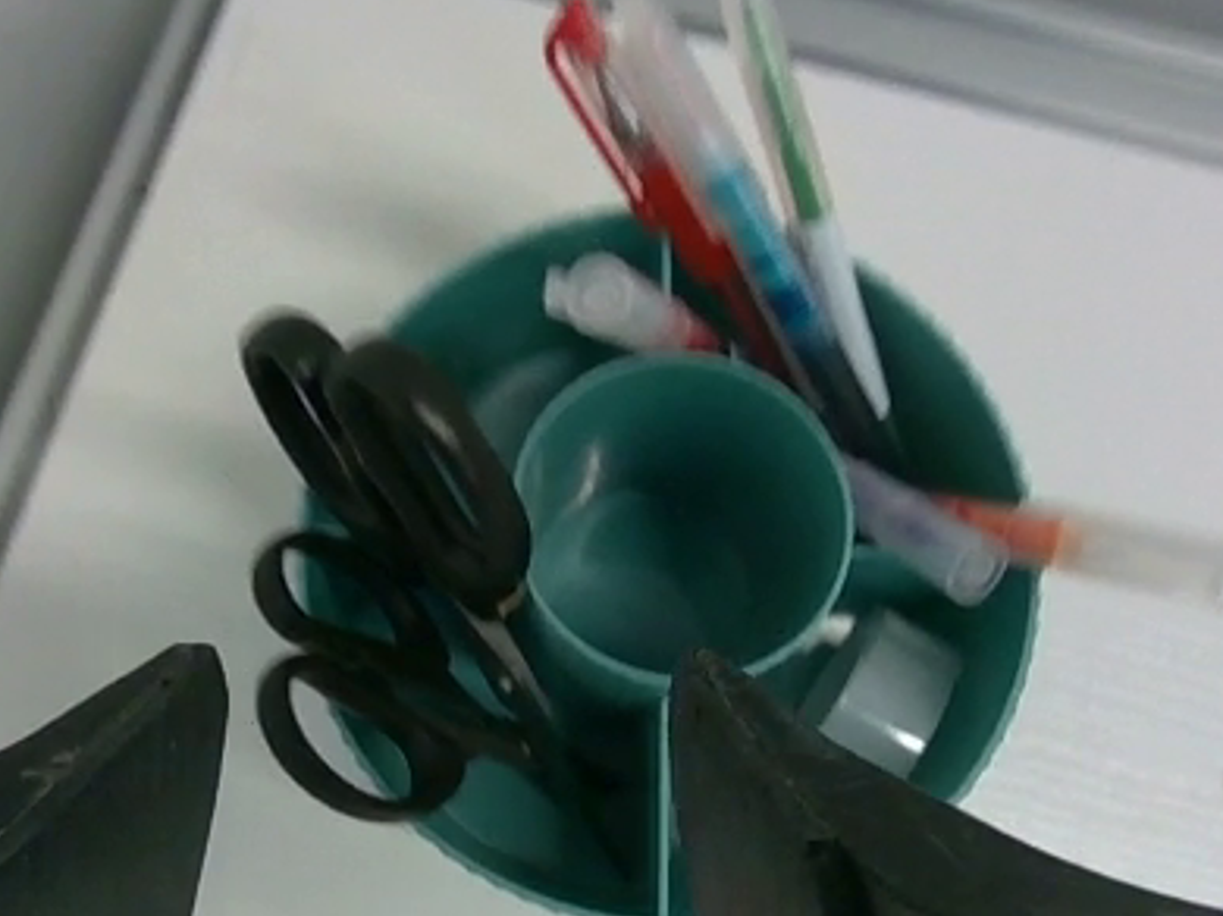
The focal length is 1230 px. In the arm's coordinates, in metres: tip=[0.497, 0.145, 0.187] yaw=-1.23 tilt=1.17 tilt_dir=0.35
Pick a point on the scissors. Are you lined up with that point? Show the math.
Scissors: pixel (371, 425)
Spot straight below the gripper: (471, 755)
Gap right in the picture ≈ -0.014 m
Gap up in the picture ≈ 0.047 m
Picture right, in the arm's axes = (cos(yaw), sin(yaw)) = (cos(-1.23), sin(-1.23)) = (0.334, -0.942)
Picture up, in the arm's axes = (-sin(yaw), cos(yaw)) = (0.942, 0.334)
Move = gap right × picture right + gap up × picture up = -0.014 × (0.334, -0.942) + 0.047 × (0.942, 0.334) = (0.040, 0.029) m
Goal = tip + move = (0.497, 0.145) + (0.040, 0.029) = (0.537, 0.174) m
Distance to move = √(0.040² + 0.029²) = 0.049 m
Lined up (within 0.02 m)? 0.049 ≥ 0.02, so no
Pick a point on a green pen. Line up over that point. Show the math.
Green pen: pixel (776, 105)
Spot straight below the gripper: (471, 755)
Gap right in the picture ≈ 0.060 m
Gap up in the picture ≈ 0.120 m
Picture right, in the arm's axes = (cos(yaw), sin(yaw)) = (cos(-1.23), sin(-1.23)) = (0.334, -0.942)
Picture up, in the arm's axes = (-sin(yaw), cos(yaw)) = (0.942, 0.334)
Move = gap right × picture right + gap up × picture up = 0.060 × (0.334, -0.942) + 0.120 × (0.942, 0.334) = (0.133, -0.016) m
Goal = tip + move = (0.497, 0.145) + (0.133, -0.016) = (0.630, 0.129) m
Distance to move = √(0.133² + (-0.016)²) = 0.134 m
Lined up to begin with (within 0.02 m)? 0.134 ≥ 0.02, so no
